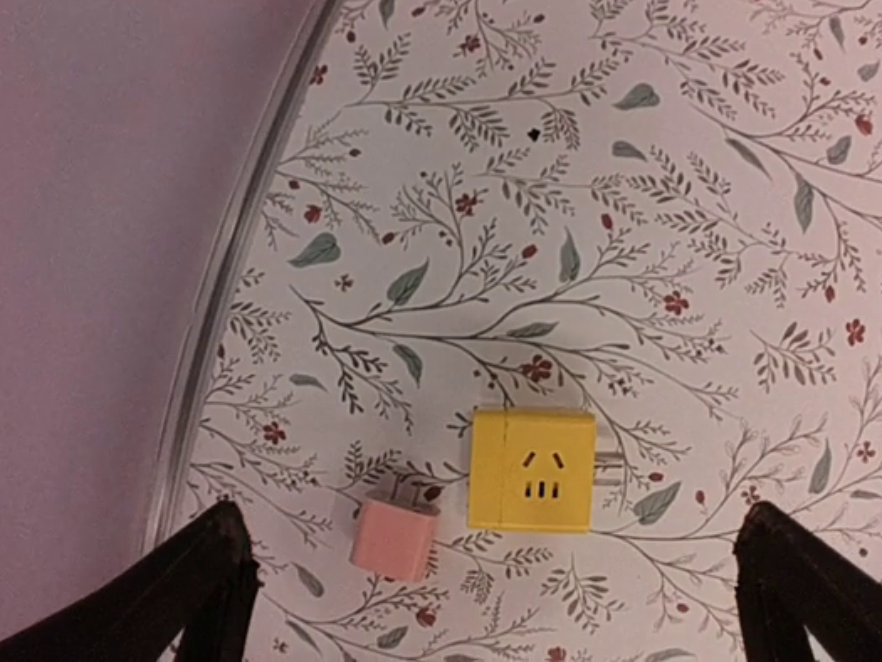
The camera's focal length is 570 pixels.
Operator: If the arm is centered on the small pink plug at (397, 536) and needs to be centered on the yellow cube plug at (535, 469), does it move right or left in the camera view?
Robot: right
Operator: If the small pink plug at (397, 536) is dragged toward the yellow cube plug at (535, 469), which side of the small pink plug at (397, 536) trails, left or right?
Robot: left
